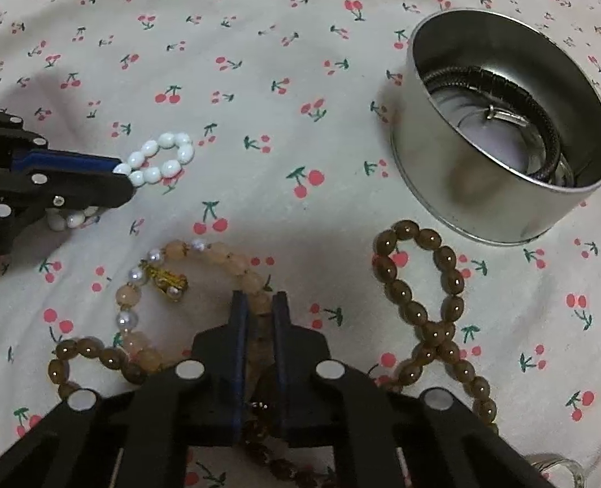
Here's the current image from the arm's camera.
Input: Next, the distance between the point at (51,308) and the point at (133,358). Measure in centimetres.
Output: I get 4.5 cm.
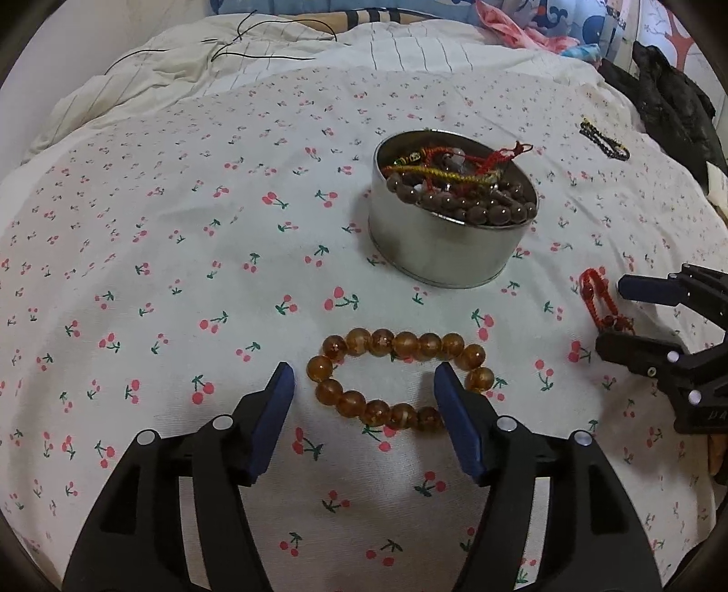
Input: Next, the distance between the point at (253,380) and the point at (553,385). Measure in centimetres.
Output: I get 15.4 cm.
